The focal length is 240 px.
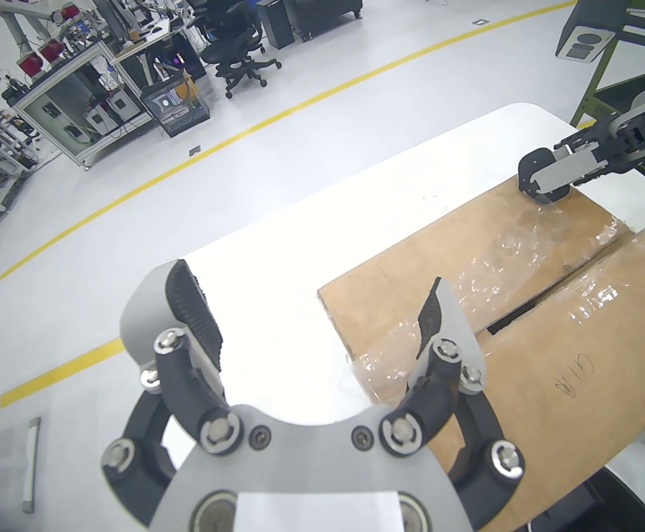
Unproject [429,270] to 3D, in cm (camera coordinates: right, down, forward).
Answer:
(11.9, 0.2, 24.7)

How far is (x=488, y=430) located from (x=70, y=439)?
1.84 m

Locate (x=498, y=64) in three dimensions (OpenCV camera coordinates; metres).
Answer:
(1.398, -1.541, 1.662)

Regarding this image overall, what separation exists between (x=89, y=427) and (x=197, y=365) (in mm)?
1671

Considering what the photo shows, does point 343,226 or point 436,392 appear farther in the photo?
point 343,226

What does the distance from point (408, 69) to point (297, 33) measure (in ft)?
6.48

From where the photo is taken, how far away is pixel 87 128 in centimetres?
244.9

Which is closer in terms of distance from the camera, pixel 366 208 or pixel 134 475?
pixel 134 475

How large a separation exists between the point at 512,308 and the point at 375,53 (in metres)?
2.91

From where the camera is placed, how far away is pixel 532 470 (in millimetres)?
154

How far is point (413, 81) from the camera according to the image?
1798 mm

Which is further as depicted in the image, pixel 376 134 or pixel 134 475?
pixel 376 134

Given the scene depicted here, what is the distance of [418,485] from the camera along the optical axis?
0.06 metres

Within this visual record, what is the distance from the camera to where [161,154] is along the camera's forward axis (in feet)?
7.47

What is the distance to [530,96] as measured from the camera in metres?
1.42

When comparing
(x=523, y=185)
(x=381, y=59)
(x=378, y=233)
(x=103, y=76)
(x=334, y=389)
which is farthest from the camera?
(x=103, y=76)

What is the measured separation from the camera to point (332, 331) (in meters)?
0.41

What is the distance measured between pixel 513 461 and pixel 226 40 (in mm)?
3384

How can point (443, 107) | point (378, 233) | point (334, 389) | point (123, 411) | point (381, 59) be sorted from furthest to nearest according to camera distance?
point (381, 59)
point (443, 107)
point (123, 411)
point (378, 233)
point (334, 389)

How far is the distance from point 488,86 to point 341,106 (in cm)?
103.4

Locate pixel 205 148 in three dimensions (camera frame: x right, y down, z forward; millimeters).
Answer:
(-959, -1057, 2090)

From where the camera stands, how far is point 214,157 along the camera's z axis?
77.84 inches

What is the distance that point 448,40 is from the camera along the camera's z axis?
2.00 metres
